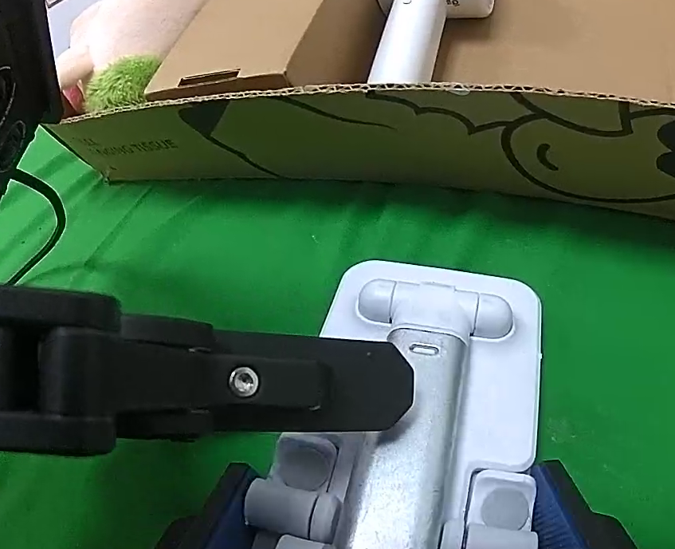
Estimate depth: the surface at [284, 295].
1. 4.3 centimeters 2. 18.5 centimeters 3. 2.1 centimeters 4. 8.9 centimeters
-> 2
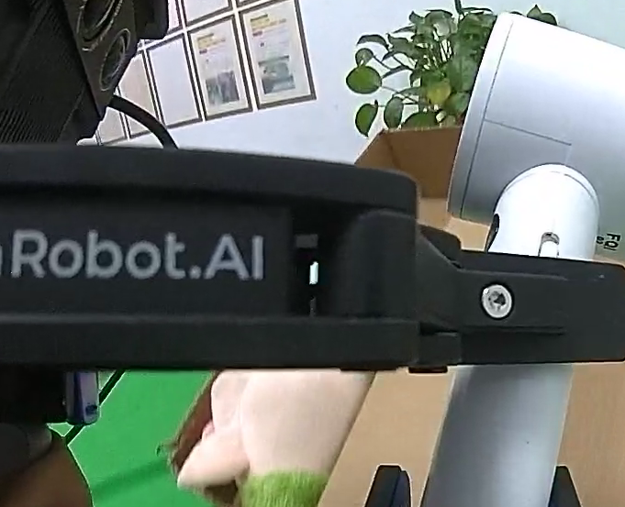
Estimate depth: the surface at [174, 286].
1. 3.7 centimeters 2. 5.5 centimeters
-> 2
